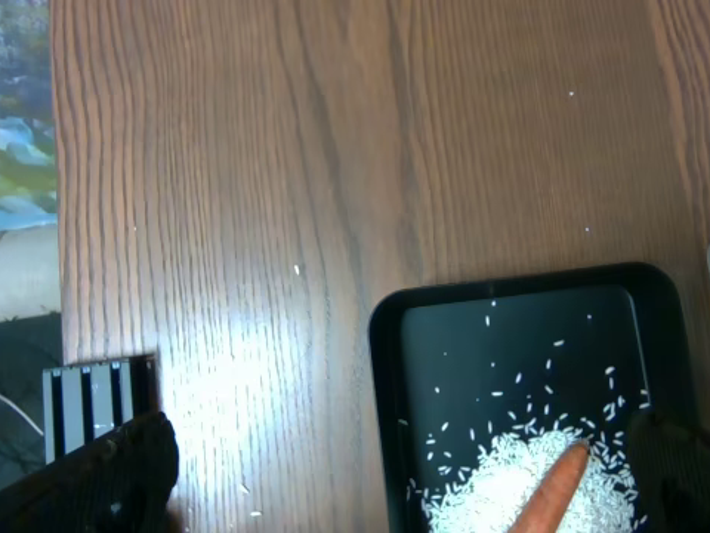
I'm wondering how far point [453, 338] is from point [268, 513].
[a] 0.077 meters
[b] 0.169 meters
[b] 0.169 meters
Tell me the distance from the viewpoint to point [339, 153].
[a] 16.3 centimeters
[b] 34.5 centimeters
[b] 34.5 centimeters
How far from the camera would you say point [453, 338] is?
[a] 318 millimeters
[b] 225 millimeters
[a] 318 millimeters
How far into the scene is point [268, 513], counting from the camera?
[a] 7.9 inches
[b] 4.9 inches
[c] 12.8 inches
[c] 12.8 inches
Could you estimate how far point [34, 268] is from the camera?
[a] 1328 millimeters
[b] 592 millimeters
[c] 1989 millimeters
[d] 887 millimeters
[a] 1328 millimeters
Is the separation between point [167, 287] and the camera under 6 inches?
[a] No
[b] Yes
[a] No
